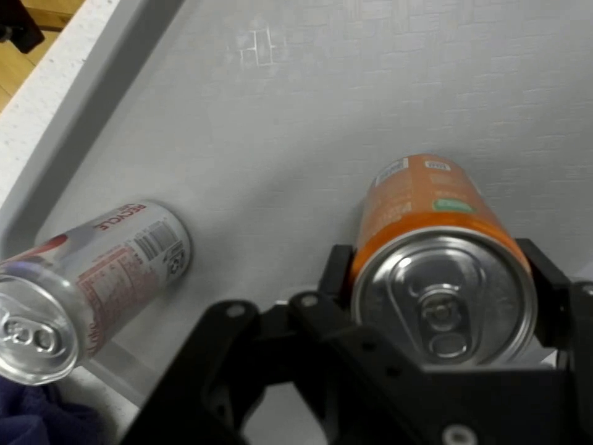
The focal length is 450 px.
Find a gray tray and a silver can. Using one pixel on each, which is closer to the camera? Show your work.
Gray tray: pixel (245, 104), depth ≈ 25.4 cm
Silver can: pixel (443, 286), depth ≈ 14.1 cm
Compare the depths: 14.1 < 25.4
Closer: silver can
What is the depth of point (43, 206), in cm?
28.8
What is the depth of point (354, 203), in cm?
26.5
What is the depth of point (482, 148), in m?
0.246
